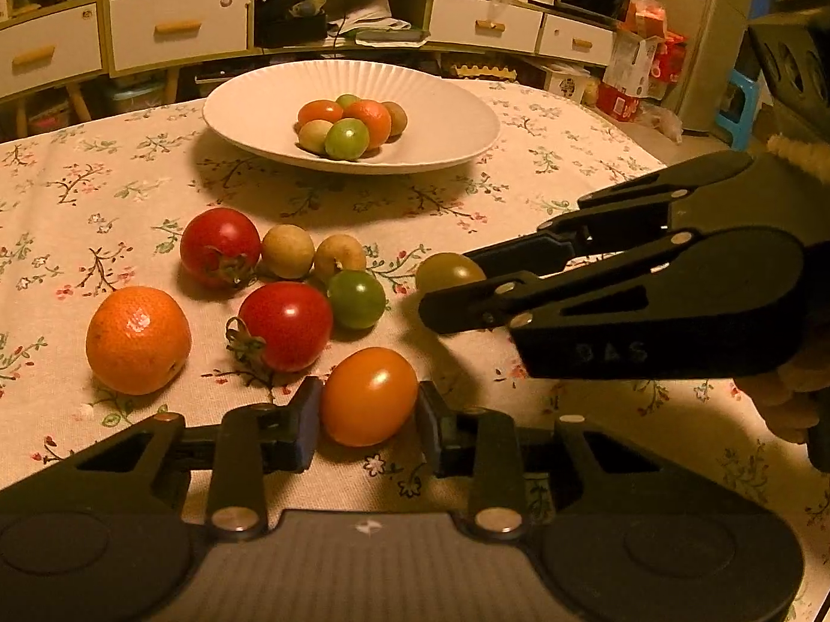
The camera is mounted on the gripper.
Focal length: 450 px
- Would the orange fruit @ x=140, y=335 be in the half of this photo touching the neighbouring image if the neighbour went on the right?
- no
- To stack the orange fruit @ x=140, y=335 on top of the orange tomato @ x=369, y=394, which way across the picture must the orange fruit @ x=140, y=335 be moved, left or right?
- right
